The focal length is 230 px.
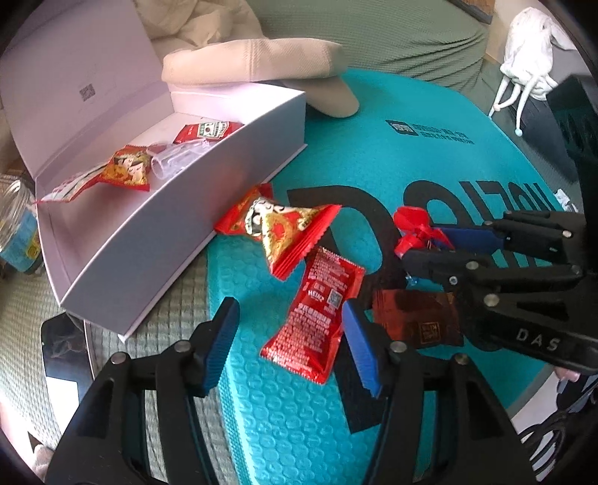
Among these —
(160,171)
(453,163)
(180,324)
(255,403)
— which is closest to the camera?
(255,403)

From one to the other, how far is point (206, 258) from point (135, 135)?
0.232 m

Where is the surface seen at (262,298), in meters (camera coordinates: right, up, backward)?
(-0.017, -0.034, -0.130)

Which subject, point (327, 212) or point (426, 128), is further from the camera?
point (426, 128)

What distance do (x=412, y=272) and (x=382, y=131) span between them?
0.650 ft

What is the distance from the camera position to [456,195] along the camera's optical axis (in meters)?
0.193

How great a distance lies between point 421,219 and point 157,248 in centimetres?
16.1

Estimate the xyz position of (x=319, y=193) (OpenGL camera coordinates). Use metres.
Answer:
(0.022, 0.037, -0.179)

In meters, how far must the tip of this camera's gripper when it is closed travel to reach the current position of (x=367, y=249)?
0.064

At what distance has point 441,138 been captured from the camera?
26.0 centimetres

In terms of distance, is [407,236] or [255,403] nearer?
[255,403]

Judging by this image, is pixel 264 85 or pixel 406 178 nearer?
pixel 264 85

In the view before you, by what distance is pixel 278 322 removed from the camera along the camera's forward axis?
4.82 inches

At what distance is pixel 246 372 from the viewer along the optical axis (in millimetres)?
105

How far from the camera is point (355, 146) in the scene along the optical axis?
0.719 feet

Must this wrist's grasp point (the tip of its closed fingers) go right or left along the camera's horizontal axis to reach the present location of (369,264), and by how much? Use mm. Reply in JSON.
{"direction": "right", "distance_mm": 52}

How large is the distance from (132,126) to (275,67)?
0.668ft

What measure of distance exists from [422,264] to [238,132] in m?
0.133

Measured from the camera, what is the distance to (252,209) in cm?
12.5

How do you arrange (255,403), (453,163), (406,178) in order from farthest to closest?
(453,163) > (406,178) > (255,403)

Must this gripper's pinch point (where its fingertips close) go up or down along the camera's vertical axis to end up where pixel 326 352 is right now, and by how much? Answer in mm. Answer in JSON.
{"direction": "down", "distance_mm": 24}

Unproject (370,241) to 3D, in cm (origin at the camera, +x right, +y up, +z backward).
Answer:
(5.6, -0.1, -15.7)

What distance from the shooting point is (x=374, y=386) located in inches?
2.46

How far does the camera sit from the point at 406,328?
119 millimetres

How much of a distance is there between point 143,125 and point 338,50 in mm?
262

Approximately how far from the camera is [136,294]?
105 millimetres

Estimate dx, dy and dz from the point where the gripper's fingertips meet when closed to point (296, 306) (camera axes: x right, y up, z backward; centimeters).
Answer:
(0.3, -0.1, 1.0)
